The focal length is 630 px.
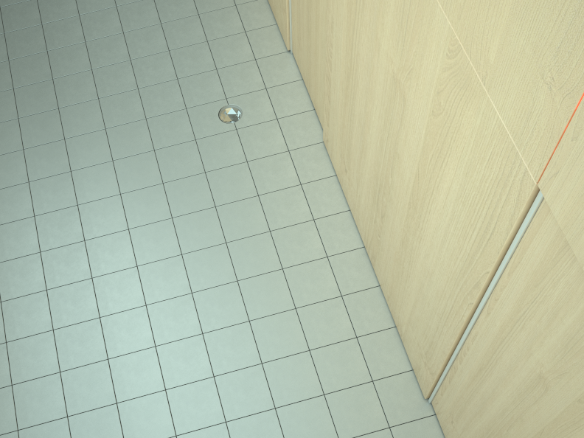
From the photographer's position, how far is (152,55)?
5.61 metres

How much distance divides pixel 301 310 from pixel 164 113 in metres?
2.04

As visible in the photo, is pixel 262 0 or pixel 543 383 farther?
pixel 262 0

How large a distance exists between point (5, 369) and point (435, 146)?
3.01m

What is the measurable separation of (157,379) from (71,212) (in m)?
1.51

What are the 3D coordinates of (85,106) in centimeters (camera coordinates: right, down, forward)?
(-163, -85, 532)

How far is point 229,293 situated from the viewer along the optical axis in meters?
4.29

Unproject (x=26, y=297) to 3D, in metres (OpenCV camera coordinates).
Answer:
(-1.84, 0.52, 4.31)

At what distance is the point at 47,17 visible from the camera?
591 cm

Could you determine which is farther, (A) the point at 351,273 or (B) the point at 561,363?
(A) the point at 351,273

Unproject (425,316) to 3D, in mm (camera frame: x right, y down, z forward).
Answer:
(743, 530, 3478)

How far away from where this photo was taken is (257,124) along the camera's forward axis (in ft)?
16.9

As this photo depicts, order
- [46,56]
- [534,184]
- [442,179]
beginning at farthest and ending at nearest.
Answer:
[46,56], [442,179], [534,184]

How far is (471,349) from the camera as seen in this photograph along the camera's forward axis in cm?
300

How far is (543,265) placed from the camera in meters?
2.25

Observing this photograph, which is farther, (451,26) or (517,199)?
(451,26)

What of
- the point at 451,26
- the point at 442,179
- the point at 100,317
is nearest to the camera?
the point at 451,26

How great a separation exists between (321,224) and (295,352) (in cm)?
101

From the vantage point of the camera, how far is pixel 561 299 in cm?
216

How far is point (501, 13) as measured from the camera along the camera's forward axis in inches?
87.5

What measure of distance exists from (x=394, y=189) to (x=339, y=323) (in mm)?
1017

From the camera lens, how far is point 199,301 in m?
4.26

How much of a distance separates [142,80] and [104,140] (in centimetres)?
64
